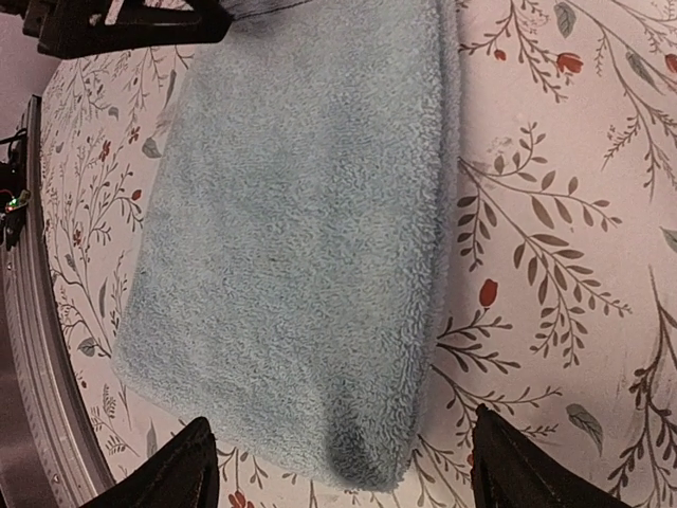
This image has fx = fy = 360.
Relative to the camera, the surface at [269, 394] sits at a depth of 12.9 centimeters.
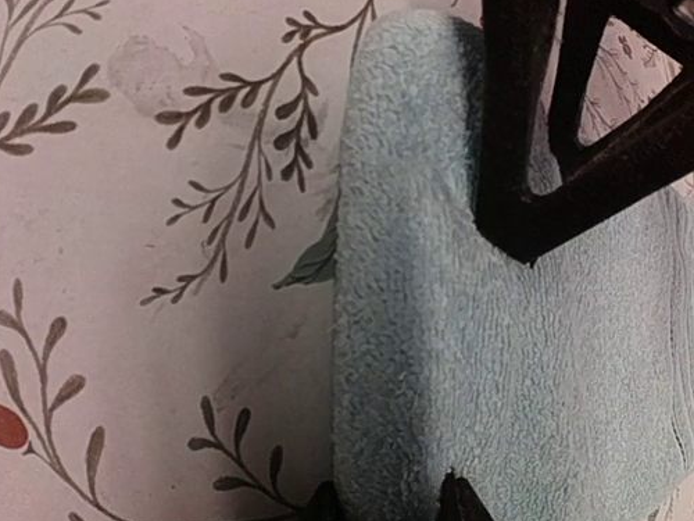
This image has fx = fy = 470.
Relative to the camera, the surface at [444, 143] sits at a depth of 10.4 centimeters.
